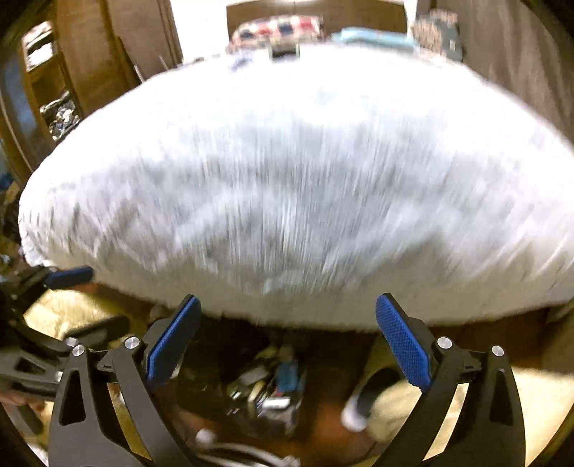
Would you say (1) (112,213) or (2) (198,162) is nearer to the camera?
(2) (198,162)

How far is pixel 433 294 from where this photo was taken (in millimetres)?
112

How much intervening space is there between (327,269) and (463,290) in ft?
0.307

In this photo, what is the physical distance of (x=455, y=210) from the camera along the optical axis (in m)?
0.091

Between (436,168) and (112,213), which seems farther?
(112,213)

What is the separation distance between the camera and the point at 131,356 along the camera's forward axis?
5.5 cm

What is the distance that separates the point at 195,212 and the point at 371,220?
0.317ft

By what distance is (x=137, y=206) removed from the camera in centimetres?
13.0

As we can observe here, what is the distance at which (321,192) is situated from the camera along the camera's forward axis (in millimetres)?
106

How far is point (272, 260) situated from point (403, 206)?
0.244 ft

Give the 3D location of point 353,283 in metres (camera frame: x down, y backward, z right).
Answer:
(0.026, -0.117, 0.037)

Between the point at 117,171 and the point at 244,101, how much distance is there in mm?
117

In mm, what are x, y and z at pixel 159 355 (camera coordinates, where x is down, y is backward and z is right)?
(43, -62, -46)

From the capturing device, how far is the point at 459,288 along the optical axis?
0.344ft

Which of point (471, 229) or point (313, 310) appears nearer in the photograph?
point (471, 229)

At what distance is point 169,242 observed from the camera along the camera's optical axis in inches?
5.20

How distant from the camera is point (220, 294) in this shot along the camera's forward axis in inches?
6.28
